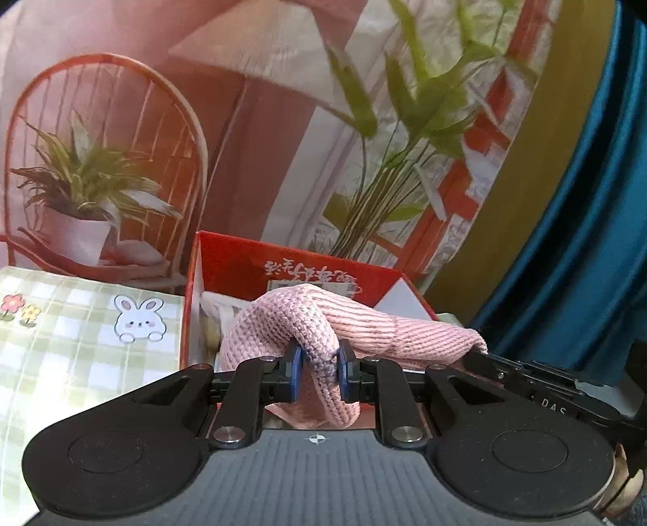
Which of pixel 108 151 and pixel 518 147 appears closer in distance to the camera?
pixel 108 151

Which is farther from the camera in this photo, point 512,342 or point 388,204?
point 512,342

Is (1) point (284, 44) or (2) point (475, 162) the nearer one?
(1) point (284, 44)

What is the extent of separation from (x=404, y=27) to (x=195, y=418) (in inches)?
19.20

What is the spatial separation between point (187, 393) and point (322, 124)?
403 mm

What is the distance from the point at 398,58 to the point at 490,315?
0.678 metres

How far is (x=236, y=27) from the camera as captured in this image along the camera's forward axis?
279 mm

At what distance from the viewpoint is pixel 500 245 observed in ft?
2.121

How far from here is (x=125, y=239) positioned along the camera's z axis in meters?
0.405

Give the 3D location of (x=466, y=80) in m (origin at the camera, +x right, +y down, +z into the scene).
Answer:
(0.242, -0.314, 0.378)

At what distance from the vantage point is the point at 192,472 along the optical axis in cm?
4.6

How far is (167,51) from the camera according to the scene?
0.273 m

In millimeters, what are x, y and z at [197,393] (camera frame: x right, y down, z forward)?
(-33, 33, 76)

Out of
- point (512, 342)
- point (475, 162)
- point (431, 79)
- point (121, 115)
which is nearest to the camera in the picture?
point (121, 115)

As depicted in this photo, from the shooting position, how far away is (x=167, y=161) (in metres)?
0.361

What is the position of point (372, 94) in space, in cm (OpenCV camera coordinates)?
(7.9, -25.8, 38.0)

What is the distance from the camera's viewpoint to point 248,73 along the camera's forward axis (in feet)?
1.052

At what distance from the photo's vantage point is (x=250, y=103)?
347 millimetres

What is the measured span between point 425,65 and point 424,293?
1.517 feet

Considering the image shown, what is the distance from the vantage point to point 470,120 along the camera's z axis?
0.425 metres

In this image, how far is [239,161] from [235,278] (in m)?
0.163

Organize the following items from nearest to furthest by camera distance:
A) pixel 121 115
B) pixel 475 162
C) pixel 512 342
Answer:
pixel 121 115
pixel 475 162
pixel 512 342

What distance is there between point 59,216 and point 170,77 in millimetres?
274
